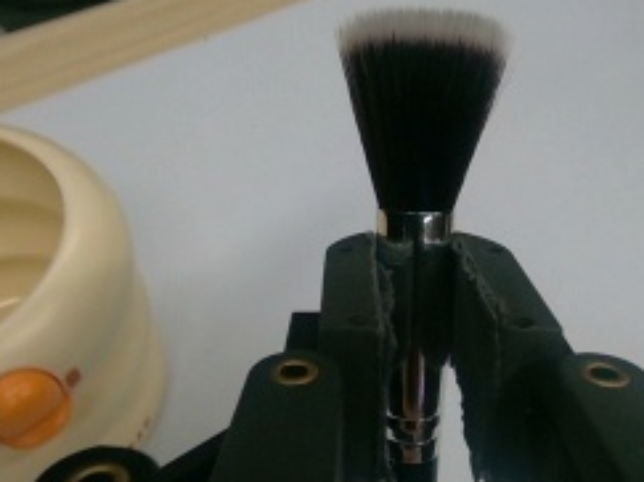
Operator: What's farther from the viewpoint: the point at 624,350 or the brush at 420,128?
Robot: The point at 624,350.
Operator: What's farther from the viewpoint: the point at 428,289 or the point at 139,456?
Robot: The point at 428,289.
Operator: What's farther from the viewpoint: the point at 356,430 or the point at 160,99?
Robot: The point at 160,99.
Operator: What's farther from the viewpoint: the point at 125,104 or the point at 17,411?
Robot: The point at 125,104.
